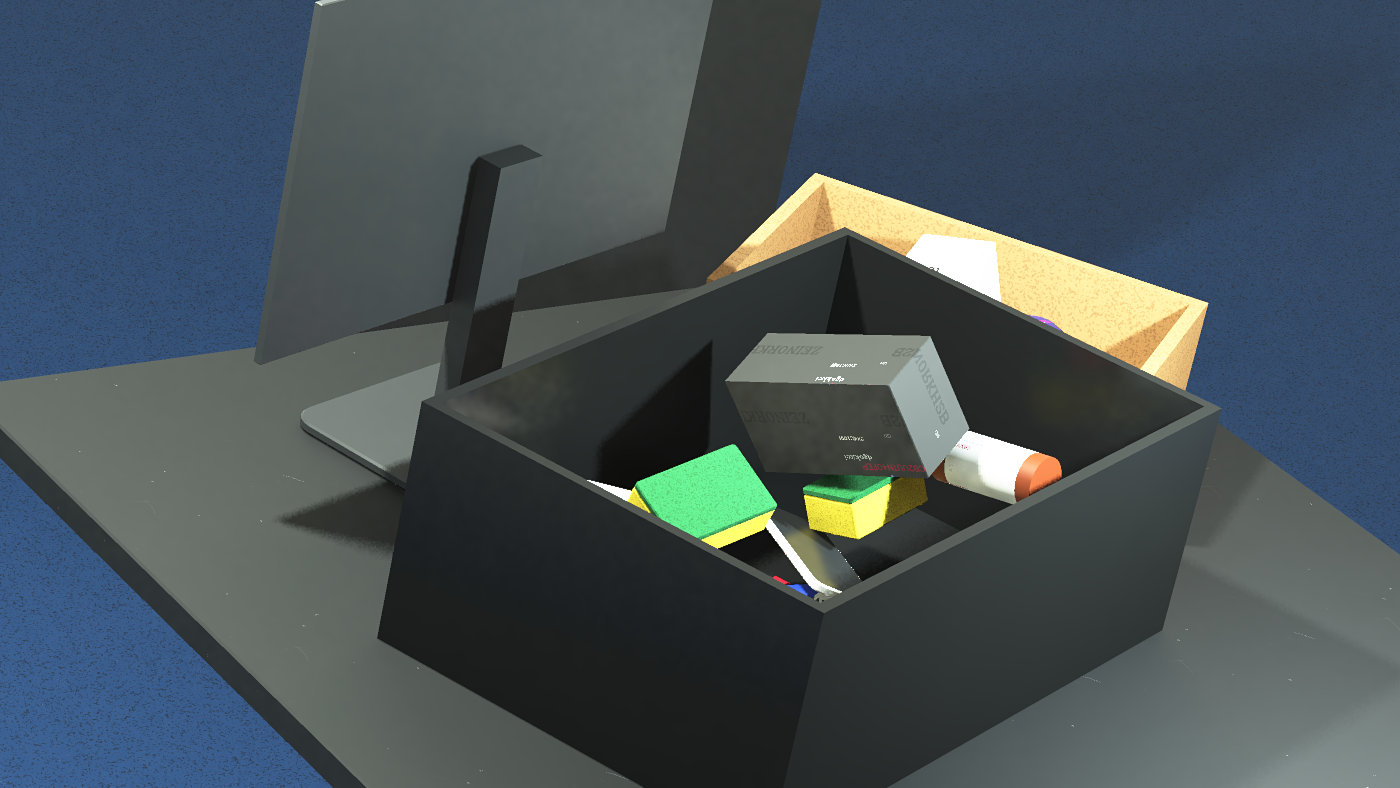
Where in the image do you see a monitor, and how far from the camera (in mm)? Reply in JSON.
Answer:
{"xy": [464, 177], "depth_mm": 4265}

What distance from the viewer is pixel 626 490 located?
4171mm

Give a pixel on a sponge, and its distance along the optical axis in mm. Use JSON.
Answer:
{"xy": [860, 502], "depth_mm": 4208}

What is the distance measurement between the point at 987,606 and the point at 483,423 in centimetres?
43.4

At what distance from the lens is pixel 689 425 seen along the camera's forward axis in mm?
4327

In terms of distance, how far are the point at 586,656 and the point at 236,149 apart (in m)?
2.995

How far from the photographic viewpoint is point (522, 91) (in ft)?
14.033

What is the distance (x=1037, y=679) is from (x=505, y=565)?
19.38 inches

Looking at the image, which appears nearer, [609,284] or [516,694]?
[516,694]

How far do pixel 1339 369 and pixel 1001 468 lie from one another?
2790 millimetres

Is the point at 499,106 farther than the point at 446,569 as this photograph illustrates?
Yes

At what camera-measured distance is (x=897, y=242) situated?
4763 mm

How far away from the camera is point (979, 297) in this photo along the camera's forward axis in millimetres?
4354

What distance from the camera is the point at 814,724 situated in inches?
151.67

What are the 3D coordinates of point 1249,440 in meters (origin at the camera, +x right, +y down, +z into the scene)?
(0.730, 0.062, 6.628)

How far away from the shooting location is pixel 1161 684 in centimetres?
425.6

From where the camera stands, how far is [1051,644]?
4.160m

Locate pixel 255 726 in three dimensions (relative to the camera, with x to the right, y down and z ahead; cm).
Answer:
(-48.9, 36.6, 548.7)
